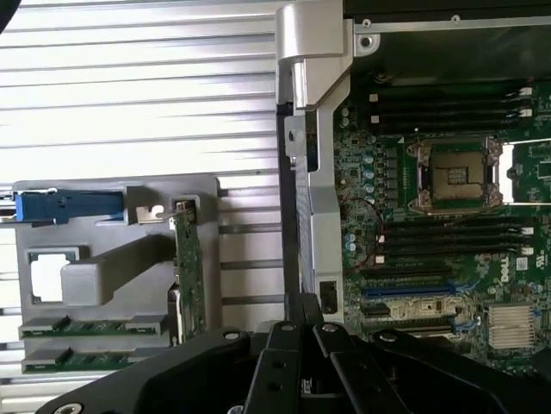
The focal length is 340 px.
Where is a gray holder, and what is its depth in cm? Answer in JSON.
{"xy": [164, 191], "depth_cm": 36.0}
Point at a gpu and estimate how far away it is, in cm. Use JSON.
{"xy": [188, 276], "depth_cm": 30.2}
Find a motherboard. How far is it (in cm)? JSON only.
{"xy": [405, 260], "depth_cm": 34.7}
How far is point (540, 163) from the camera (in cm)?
33.9
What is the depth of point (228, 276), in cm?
37.1
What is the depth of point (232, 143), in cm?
36.2
